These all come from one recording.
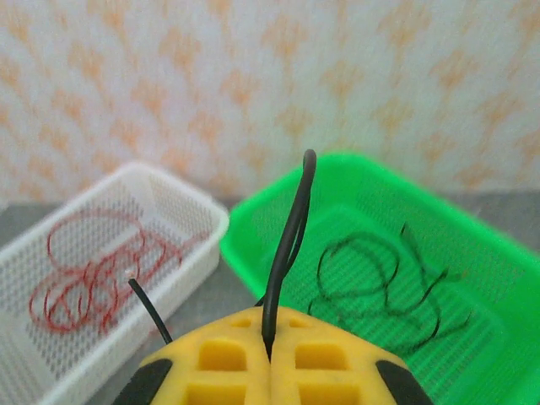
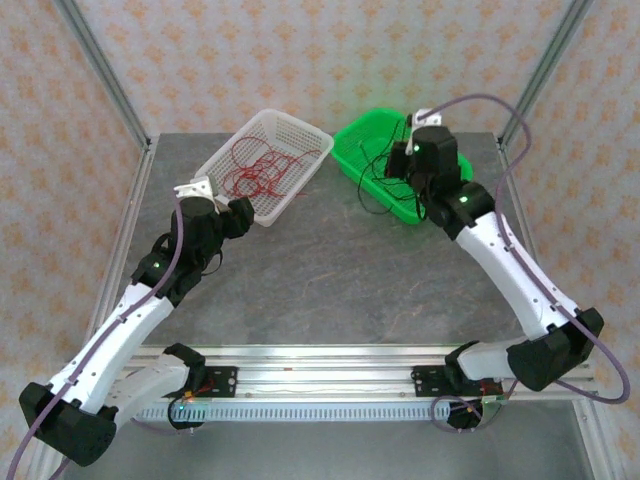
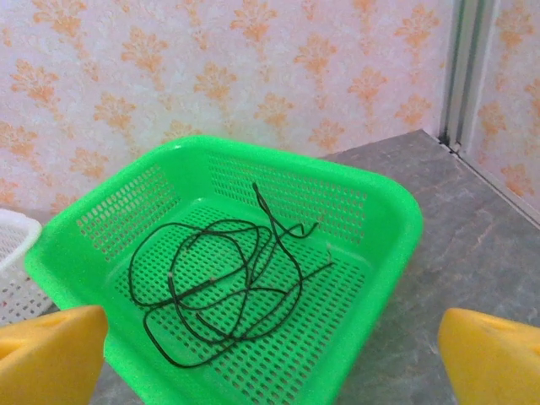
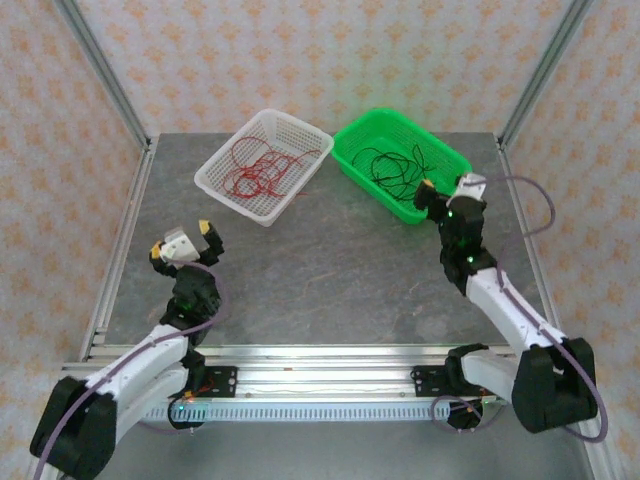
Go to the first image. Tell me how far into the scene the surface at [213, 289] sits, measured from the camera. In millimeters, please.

507

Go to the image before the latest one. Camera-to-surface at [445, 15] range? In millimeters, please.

443

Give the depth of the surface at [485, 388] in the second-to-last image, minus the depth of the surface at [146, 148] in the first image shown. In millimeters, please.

-501

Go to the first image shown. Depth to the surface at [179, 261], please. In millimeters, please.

544

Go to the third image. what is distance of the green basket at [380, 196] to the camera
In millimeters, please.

315

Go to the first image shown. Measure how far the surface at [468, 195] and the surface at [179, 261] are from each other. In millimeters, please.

501

